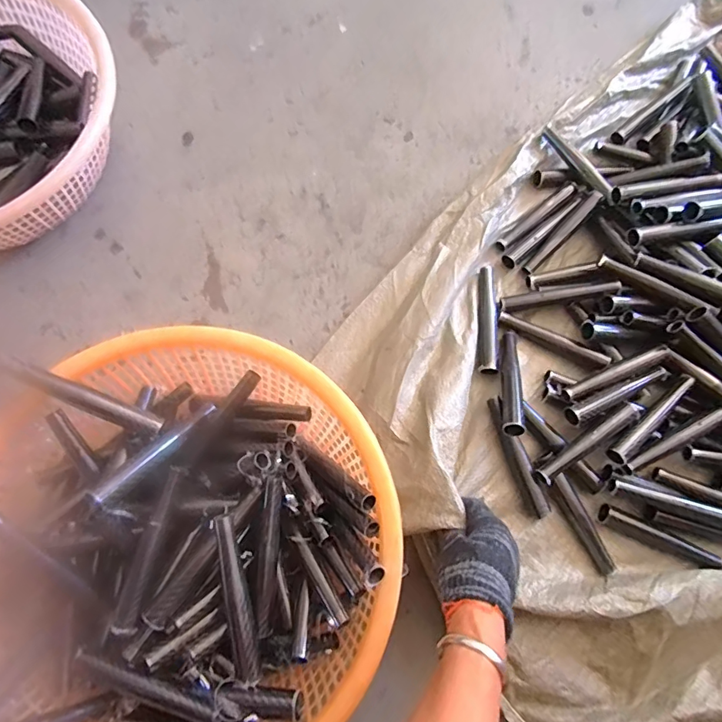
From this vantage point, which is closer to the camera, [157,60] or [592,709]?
[592,709]

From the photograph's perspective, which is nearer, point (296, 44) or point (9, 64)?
point (9, 64)

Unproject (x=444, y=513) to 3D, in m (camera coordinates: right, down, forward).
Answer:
(0.084, 0.154, 0.466)

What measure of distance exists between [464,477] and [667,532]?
0.869ft

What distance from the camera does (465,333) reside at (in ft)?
1.903

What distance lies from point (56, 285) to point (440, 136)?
0.584m

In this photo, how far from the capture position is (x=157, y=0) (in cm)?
73.5

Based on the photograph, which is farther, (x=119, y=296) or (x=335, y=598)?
(x=119, y=296)

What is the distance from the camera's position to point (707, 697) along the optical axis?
48.9 centimetres

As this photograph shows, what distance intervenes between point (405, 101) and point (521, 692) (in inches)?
31.21

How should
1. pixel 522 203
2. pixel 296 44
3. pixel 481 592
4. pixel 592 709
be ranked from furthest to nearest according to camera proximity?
pixel 296 44 → pixel 522 203 → pixel 592 709 → pixel 481 592

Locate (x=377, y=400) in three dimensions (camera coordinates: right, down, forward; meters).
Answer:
(0.020, 0.046, 0.545)

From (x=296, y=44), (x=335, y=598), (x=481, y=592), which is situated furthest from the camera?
(x=296, y=44)

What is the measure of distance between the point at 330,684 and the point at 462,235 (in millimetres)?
527

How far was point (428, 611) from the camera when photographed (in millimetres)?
508

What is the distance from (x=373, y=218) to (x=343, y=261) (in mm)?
80

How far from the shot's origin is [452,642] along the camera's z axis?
366mm

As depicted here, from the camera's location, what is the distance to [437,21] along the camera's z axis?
76.2 centimetres

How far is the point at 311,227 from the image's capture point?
64.4cm

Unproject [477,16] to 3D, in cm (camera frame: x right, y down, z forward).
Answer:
(19.2, -57.2, 76.3)

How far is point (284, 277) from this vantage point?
2.048 feet

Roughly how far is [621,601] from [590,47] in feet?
2.661

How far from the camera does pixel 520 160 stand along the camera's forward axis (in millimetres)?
650
